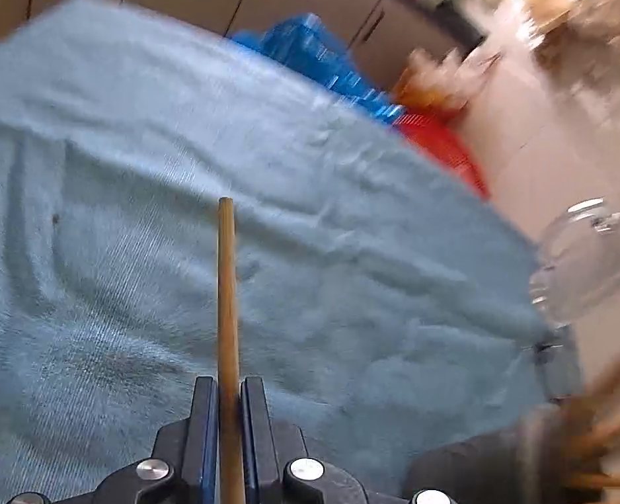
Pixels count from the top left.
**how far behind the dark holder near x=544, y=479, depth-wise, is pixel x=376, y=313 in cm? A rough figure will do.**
13 cm

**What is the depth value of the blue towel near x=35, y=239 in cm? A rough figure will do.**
16 cm

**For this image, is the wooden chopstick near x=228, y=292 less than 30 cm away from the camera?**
yes

